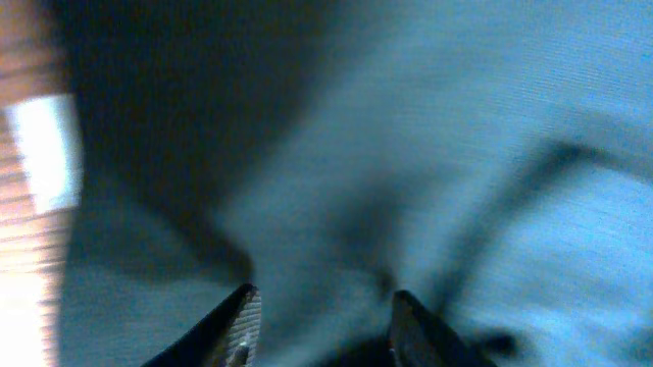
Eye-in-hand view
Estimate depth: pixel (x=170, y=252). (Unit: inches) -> 3.5 inches.
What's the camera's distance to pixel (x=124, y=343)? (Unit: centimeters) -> 10.7 centimeters.
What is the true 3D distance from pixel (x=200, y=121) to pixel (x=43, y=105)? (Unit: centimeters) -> 3.1 centimeters.
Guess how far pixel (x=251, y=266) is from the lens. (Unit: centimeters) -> 9.5 centimeters.
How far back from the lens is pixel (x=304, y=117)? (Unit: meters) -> 0.074 meters.
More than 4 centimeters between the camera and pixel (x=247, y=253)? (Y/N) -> Y.
